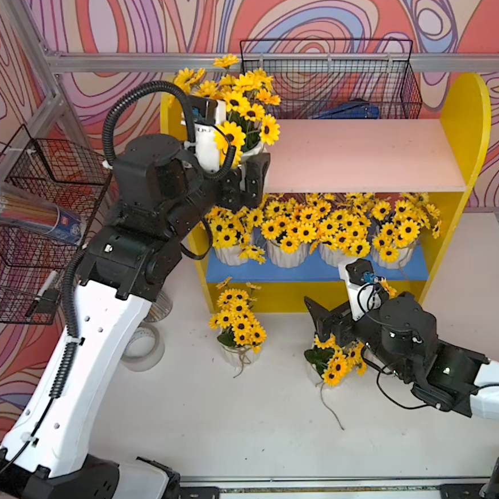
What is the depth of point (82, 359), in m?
0.40
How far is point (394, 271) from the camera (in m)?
0.91
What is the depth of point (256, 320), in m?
0.85
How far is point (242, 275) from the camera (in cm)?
91.5
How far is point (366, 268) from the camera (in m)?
0.60
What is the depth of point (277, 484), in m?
0.79
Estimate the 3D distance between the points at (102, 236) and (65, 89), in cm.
70.9
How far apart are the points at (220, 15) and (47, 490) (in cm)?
85.9
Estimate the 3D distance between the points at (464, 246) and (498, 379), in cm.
66.8
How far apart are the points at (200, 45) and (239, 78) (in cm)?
44.6
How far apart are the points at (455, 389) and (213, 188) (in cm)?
40.1
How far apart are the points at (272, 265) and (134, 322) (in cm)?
50.1
